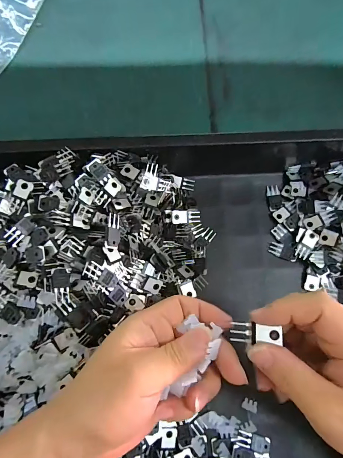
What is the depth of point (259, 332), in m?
0.202
